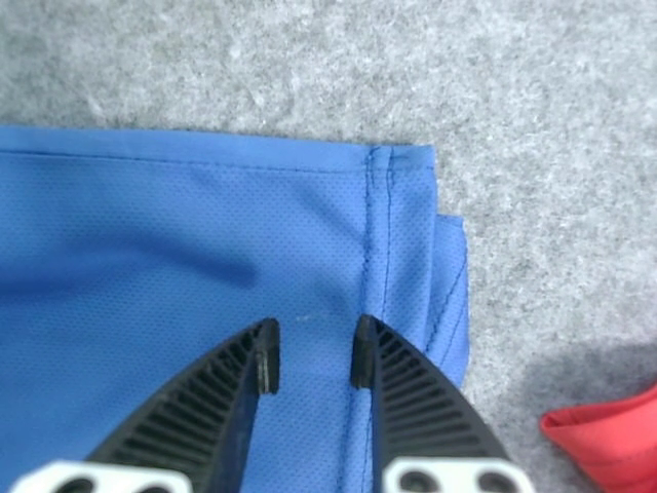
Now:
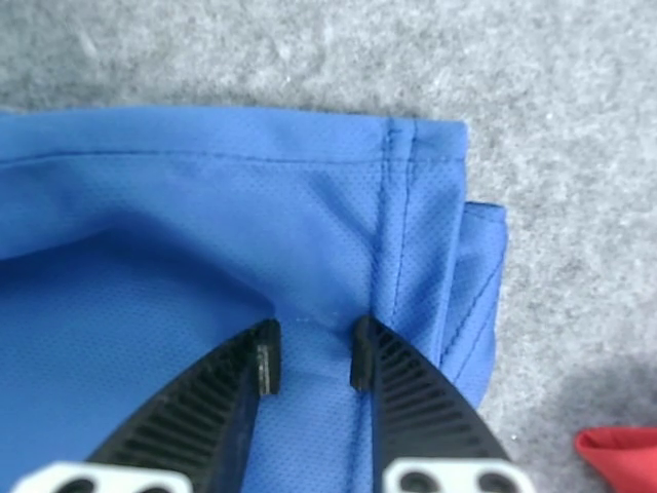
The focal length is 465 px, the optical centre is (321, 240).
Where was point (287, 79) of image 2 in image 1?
[263, 122]
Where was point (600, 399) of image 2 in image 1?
[559, 383]
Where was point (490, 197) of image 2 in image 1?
[445, 210]
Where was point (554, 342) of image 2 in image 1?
[513, 334]
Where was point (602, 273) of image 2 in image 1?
[549, 270]
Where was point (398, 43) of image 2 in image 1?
[355, 86]
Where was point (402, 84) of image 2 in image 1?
[362, 120]
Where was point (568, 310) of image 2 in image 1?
[522, 305]
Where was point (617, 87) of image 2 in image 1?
[546, 110]
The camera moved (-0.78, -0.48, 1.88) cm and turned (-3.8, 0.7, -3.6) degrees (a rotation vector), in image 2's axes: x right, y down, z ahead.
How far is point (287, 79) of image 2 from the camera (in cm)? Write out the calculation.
In image 1: (263, 122)
Lens distortion: small
Corrected for the turn = (263, 122) rotated by (3.8, -0.7, 3.6) degrees = (265, 85)
Disparity in x = 265 − 287 = -22 px
Pixels from centre = 265 − 321 = -56 px
Depth = (focal length × move right − pixels from centre × move ahead) / disparity = (465 × (-0.78) − (-56) × 1.88) / (-22) = (-362.7 − (-105.28)) / (-22) = -257.42 / (-22) = 11.7 cm
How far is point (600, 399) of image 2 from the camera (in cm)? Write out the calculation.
In image 1: (559, 383)
Lens distortion: small
Corrected for the turn = (559, 383) rotated by (3.8, -0.7, 3.6) degrees = (539, 363)
Disparity in x = 539 − 600 = -61 px
Pixels from centre = 539 − 321 = 218 px
Depth = (focal length × move right − pixels from centre × move ahead) / disparity = (465 × (-0.78) − 218 × 1.88) / (-61) = (-362.7 − 409.84) / (-61) = -772.54 / (-61) = 12.7 cm
